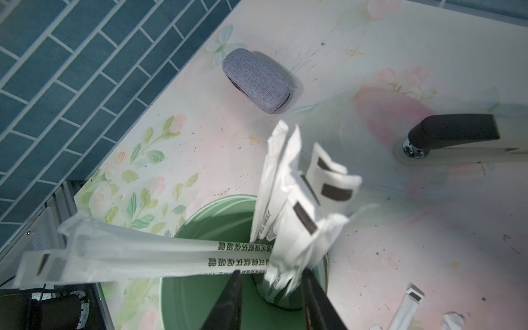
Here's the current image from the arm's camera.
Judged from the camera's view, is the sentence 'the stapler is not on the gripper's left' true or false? true
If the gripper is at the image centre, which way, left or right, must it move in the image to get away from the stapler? left
